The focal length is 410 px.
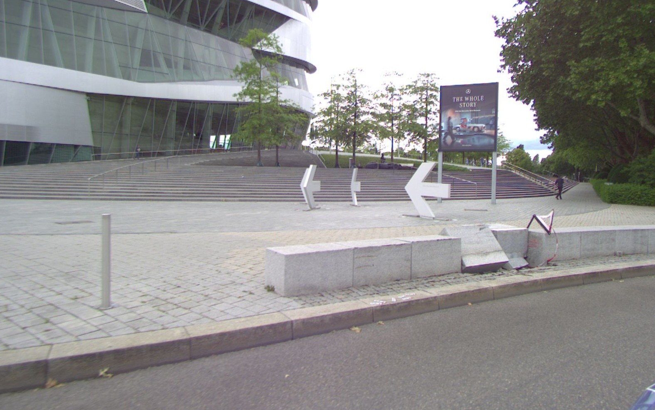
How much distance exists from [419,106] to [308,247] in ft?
131

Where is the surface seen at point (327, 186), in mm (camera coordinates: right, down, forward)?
(-25, -1170, 27480)

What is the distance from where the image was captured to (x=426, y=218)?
13.1 metres

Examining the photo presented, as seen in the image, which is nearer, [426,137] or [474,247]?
[474,247]

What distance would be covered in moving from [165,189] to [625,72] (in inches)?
1012

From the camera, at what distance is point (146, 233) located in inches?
350

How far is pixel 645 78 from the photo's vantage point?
2023cm

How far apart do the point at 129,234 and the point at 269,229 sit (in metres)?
2.97

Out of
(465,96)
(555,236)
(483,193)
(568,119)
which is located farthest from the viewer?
(568,119)

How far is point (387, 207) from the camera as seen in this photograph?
18.0 meters

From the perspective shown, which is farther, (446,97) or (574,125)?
(574,125)

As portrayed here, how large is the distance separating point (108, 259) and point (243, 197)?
17.0 m

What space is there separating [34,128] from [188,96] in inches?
732

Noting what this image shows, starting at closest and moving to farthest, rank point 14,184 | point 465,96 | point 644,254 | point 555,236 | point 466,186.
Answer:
1. point 555,236
2. point 644,254
3. point 465,96
4. point 14,184
5. point 466,186

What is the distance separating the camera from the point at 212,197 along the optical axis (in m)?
22.9

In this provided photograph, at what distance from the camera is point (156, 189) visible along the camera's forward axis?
968 inches

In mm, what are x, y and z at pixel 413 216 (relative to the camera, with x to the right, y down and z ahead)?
(2784, 361, 13388)

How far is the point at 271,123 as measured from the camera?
39.3m

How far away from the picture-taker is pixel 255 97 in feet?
129

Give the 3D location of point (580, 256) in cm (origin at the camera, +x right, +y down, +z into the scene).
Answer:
(461, 91, 760)

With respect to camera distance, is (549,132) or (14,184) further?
(549,132)

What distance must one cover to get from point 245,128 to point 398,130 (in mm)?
17062

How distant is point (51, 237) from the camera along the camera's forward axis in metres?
8.12
